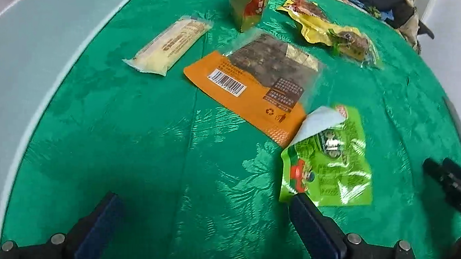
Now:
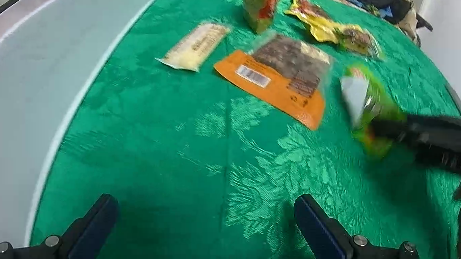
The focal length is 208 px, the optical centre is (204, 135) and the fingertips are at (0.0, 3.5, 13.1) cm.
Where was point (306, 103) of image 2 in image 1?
[283, 118]
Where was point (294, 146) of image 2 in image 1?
[261, 169]
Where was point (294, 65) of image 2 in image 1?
[275, 71]
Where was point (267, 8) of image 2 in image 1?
[254, 4]
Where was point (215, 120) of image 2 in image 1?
[175, 135]
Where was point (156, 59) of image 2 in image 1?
[124, 60]
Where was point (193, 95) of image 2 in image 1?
[156, 104]
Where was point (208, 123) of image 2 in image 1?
[166, 138]
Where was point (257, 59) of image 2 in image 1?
[233, 62]
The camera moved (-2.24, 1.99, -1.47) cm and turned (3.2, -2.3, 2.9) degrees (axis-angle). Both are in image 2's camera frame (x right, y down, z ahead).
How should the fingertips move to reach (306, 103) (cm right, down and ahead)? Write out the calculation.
Same point in image 1: (283, 118)
Lens distortion: too large to triangulate
Depth ≈ 16.7 cm
Right of the camera ≈ 9.0 cm
Down from the camera ≈ -2.8 cm
From the fingertips = (right, down, depth) - fingertips = (9.0, -2.8, 16.7) - (0.0, 3.5, 13.1) = (9.0, -6.3, 3.6) cm
Between the fingers? no
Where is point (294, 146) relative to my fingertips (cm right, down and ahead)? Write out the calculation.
Same point in image 1: (261, 169)
Lens distortion: small
Corrected for the turn = (261, 169) rotated by (-3.2, 2.3, -2.9) degrees = (273, 178)
Parallax in y = 178 - 146 = 32 px
Pixels from centre = 178 - 135 = 43 px
Depth = (focal length × move down - pixels from centre × move ahead) / parallax = (208 × 1.99 - 43 × (-1.47)) / 32 = (413.92 - (-63.21)) / 32 = 477.13 / 32 = 14.9 cm
Right of the camera ≈ 6.9 cm
Down from the camera ≈ 0.8 cm
From the fingertips = (right, down, depth) - fingertips = (6.9, 0.8, 14.9) - (0.0, 3.5, 13.1) = (6.9, -2.7, 1.8) cm
Between the fingers? no
